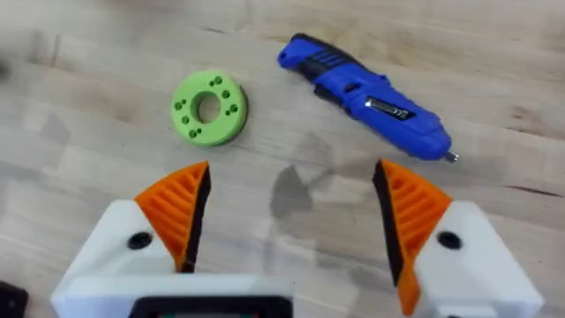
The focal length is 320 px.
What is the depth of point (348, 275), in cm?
36.3
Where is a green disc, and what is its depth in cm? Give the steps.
Location: (207, 83)
Endpoints: (171, 107), (246, 107)
Size in pixels = 246 - 171 = 75 px
Physical size: about 9.2 cm
Depth = focal length * physical size / size in pixels = 320 * 9.2 / 75 = 39.3 cm
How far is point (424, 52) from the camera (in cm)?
36.5
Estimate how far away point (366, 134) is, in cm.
36.9
